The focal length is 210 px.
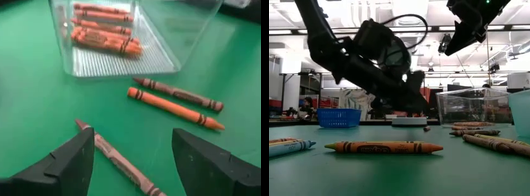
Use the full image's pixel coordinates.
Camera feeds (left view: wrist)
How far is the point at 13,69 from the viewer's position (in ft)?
0.664

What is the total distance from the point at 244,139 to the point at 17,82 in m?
0.215

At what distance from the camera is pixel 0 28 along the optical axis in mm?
252

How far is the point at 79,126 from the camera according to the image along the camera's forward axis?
16.5 centimetres

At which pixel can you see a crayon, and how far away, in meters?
(123,164), 0.143 meters

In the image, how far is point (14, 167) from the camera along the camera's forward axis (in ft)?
0.437

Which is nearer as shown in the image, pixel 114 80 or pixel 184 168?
pixel 184 168

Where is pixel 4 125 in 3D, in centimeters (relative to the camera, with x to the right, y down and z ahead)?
(-10.0, 2.1, 15.5)

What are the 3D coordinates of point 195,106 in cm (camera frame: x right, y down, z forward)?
(6.3, 0.8, 20.6)

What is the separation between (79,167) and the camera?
73 mm

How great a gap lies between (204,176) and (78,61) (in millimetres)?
185

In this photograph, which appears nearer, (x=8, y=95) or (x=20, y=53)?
(x=8, y=95)

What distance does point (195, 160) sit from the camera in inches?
3.24

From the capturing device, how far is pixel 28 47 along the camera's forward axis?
23.3cm

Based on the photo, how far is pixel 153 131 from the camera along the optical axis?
17.6cm

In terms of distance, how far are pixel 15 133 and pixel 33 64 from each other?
0.089 m

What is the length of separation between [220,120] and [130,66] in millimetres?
108

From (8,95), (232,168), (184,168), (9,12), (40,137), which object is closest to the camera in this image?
(232,168)
